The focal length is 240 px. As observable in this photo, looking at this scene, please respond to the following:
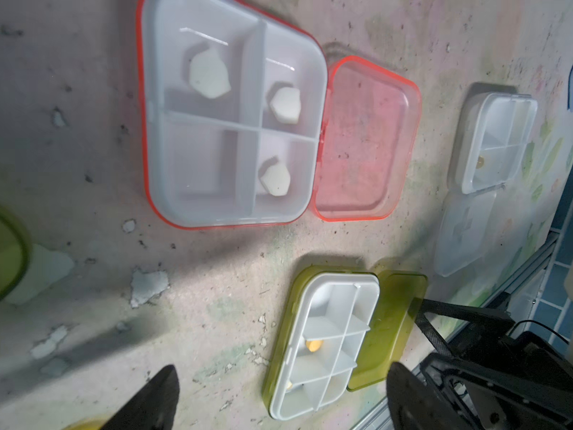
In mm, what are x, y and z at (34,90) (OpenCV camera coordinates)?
(-71, -33, 68)

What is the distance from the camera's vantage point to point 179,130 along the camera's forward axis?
78 mm

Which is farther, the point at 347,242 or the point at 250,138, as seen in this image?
the point at 347,242

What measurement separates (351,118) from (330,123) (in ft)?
0.049

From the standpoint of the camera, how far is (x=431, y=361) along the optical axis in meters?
0.155

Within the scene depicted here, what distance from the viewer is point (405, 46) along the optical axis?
138mm

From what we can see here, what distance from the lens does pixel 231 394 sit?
13.5cm

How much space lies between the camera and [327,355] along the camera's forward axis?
0.146m

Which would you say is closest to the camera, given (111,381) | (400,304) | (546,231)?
(111,381)

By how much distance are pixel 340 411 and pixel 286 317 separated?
0.141m

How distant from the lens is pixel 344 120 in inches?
5.04

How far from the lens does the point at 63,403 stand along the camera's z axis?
3.51 inches

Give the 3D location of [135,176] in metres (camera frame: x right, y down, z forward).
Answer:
(-0.054, -0.013, 0.085)

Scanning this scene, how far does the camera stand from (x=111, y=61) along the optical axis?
7.6 cm

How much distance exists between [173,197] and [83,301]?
51 mm

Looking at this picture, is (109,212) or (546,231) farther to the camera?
(546,231)

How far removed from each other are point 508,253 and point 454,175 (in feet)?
0.779

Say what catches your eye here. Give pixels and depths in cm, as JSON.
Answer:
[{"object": "pink pillbox", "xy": [233, 122], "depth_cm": 8.5}]
